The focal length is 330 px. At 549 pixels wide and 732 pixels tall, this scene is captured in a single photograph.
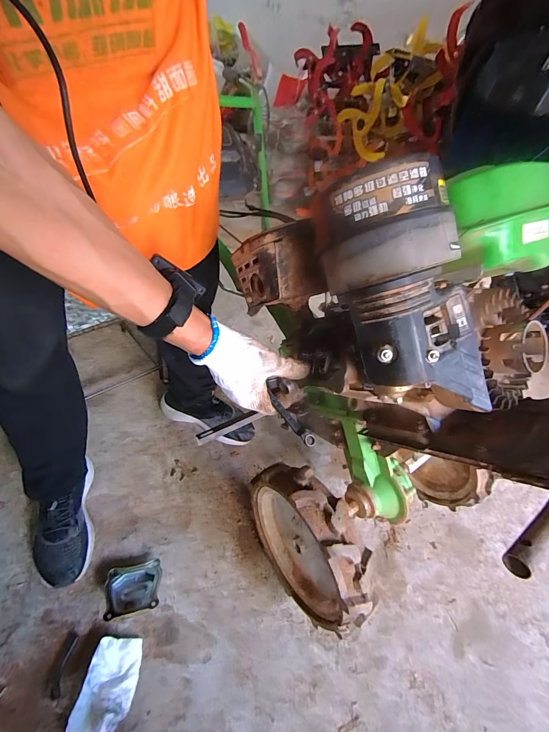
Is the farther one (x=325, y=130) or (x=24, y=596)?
(x=325, y=130)

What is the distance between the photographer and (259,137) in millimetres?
1041

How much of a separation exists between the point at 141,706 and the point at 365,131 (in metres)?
2.274

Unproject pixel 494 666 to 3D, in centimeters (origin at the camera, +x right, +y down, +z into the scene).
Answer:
(48.1, 65.5, 72.7)

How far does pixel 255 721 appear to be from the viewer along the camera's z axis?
0.610 m

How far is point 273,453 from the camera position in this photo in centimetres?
100.9

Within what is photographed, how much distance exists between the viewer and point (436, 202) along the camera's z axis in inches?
11.74

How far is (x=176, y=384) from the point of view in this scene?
100.2 centimetres

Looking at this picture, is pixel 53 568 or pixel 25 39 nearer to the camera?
pixel 25 39

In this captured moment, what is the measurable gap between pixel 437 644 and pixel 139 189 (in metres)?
1.056

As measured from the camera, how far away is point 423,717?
25.64 inches

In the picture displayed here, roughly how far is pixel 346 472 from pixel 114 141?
0.936 metres

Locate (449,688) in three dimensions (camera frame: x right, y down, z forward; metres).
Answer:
(0.361, 0.665, 0.688)

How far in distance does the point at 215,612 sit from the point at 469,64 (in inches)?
62.64

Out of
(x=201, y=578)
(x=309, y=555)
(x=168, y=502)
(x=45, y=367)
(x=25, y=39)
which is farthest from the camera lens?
(x=168, y=502)

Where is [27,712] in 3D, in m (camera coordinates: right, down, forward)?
(-0.430, 0.603, 0.579)

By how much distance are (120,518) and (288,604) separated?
1.507 feet

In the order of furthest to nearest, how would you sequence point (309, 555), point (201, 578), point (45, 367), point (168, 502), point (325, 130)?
1. point (325, 130)
2. point (168, 502)
3. point (201, 578)
4. point (309, 555)
5. point (45, 367)

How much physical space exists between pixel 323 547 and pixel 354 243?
469 millimetres

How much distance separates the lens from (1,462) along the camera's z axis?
1.004 m

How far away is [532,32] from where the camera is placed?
76.1 centimetres

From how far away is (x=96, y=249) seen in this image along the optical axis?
291 mm

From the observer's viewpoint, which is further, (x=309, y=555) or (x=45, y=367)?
(x=309, y=555)
